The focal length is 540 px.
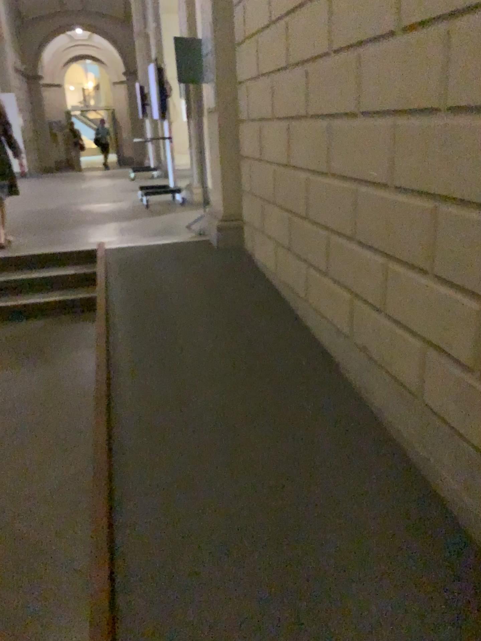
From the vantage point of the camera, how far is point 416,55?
1894 mm

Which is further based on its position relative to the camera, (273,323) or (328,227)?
(273,323)

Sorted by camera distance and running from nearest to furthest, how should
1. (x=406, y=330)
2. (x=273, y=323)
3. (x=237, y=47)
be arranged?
(x=406, y=330)
(x=273, y=323)
(x=237, y=47)

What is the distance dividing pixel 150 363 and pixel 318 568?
1582 mm

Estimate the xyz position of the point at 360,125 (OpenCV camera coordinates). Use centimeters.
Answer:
(54, -83, 239)

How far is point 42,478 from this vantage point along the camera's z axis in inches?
94.3

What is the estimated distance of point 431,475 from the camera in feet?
6.82

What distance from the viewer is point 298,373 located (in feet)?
9.59

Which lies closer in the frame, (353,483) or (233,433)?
(353,483)

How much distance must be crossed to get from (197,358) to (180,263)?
1.67m

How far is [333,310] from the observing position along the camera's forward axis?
2.99 m

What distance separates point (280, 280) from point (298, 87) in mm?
1332

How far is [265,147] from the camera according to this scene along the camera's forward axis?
154 inches

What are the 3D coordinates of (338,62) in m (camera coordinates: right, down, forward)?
(0.46, -1.18, 2.54)

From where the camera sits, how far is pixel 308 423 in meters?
2.50

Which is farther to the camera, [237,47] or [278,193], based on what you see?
[237,47]

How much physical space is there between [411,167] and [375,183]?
31cm

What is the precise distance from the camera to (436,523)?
6.36ft

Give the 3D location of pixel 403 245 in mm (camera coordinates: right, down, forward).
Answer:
(656, -273, 2164)

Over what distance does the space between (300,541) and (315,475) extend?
13.2 inches

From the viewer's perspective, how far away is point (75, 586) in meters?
1.82

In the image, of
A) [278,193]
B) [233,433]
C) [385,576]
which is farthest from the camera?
[278,193]

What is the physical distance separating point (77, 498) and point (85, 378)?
119 cm
